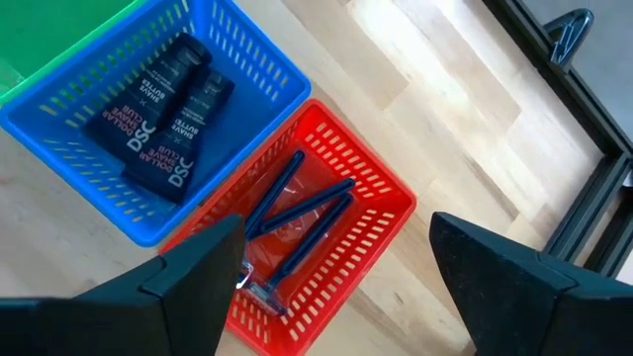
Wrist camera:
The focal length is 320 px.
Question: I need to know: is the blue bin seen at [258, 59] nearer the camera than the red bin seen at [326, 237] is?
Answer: yep

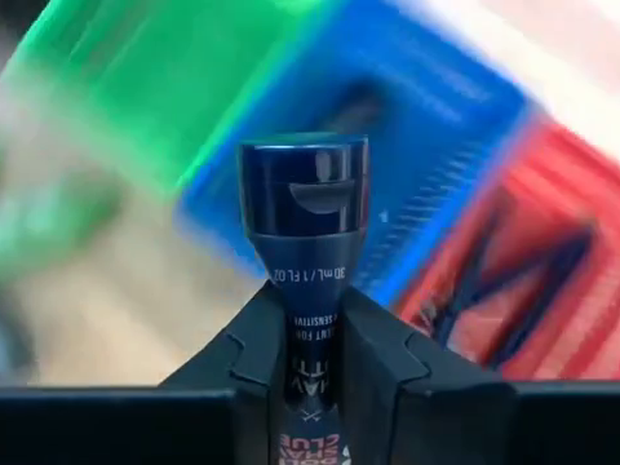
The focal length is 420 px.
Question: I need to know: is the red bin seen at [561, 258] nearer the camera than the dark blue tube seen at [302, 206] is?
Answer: nope

